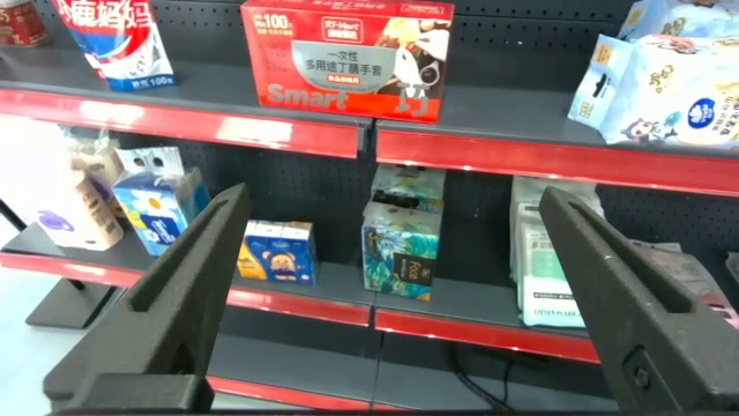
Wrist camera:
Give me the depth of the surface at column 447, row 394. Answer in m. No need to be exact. about 0.96 m
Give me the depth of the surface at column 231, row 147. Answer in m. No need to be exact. about 0.89 m
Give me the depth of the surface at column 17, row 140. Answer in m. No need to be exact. about 0.76 m
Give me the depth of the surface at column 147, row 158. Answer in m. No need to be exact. about 0.70 m
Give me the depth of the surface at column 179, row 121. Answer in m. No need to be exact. about 0.50 m
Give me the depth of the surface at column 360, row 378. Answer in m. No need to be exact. about 0.98 m
